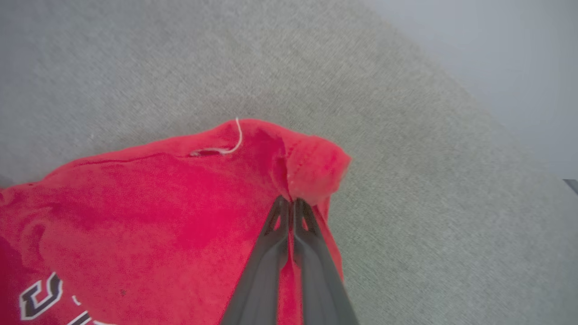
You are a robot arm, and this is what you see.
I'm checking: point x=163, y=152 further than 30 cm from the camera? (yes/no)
No
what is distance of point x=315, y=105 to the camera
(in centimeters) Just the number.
17.0
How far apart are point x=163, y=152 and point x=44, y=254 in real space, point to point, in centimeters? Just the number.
10.8
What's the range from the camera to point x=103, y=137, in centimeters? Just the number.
16.0
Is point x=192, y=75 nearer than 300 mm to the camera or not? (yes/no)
Yes
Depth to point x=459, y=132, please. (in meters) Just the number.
0.181
